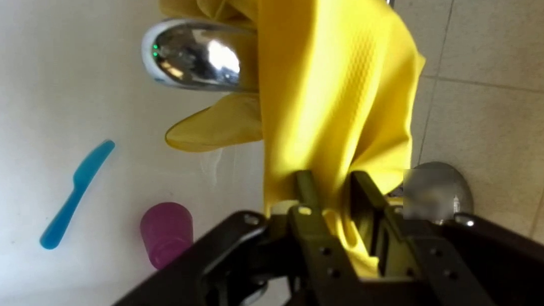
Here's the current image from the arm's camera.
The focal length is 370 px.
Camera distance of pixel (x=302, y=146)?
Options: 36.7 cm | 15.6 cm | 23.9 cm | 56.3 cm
15.6 cm
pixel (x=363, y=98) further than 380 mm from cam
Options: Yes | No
No
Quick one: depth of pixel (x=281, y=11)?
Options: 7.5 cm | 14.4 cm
14.4 cm
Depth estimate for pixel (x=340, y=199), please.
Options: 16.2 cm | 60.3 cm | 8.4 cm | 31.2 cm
16.2 cm
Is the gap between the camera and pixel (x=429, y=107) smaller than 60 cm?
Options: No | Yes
Yes
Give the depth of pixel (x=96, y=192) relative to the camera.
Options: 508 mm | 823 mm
508 mm
